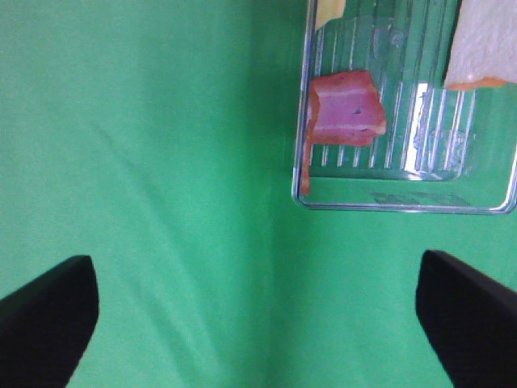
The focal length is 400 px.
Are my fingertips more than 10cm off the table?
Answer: Yes
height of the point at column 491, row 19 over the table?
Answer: ~3.4cm
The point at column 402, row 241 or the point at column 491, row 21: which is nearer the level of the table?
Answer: The point at column 402, row 241
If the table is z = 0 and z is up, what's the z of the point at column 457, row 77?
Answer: ~1.7cm
